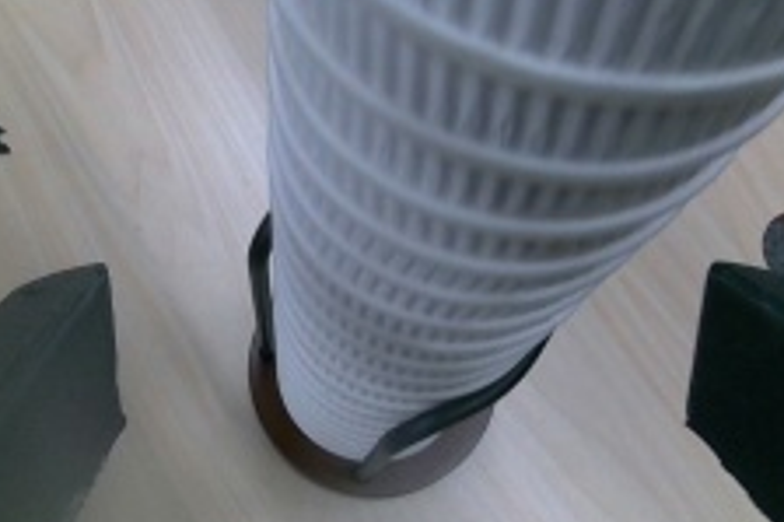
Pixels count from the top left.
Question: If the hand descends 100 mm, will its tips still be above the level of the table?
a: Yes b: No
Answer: a

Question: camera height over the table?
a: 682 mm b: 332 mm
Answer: b

